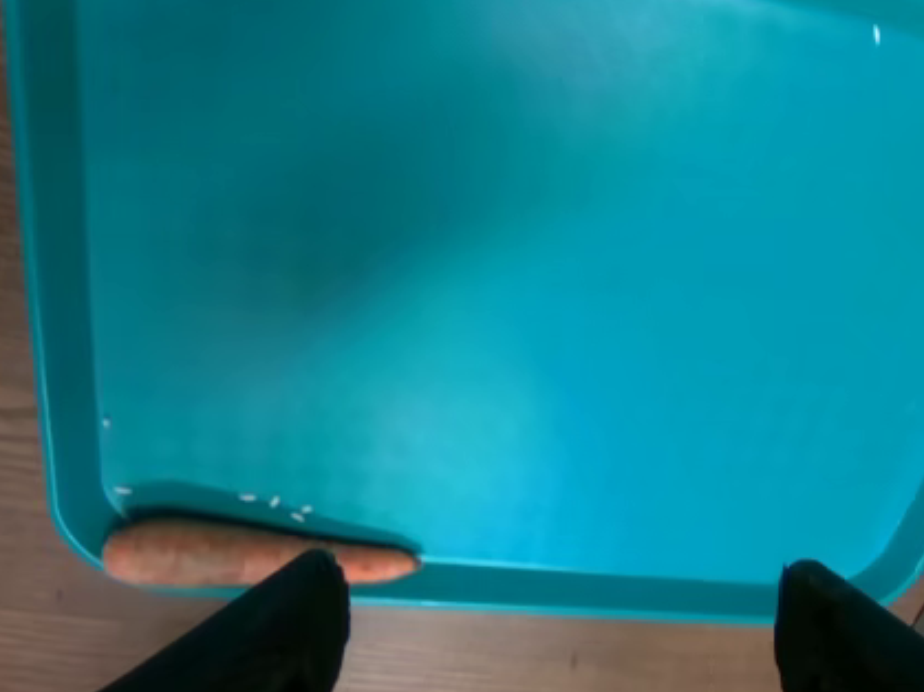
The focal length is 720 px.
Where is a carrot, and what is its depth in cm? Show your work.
Location: (168, 552)
Opposite edges: (102, 552), (406, 552)
Size in pixels = 406 - 102 = 304 px
Actual size ≈ 12.3 cm
Depth = focal length × actual size / size in pixels = 720 × 12.3 / 304 = 29.1 cm
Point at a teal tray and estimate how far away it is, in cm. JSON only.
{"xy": [565, 241], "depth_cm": 27.8}
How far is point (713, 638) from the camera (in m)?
0.400
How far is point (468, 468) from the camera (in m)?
0.320
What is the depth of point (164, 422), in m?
0.288
